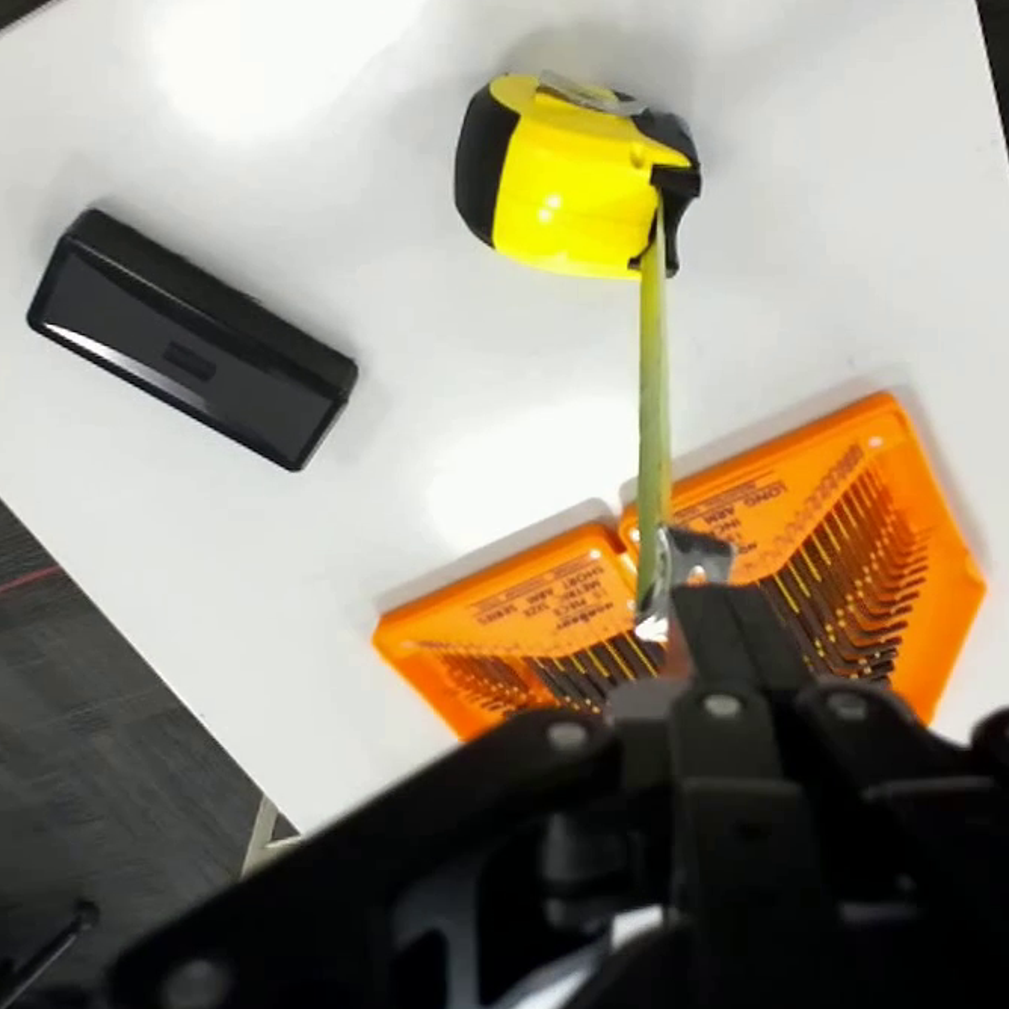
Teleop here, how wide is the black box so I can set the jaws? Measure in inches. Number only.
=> 2.1
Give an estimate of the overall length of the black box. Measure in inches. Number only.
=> 4.7
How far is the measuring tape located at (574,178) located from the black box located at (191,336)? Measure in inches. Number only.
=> 7.0
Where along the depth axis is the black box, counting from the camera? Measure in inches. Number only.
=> 17.0
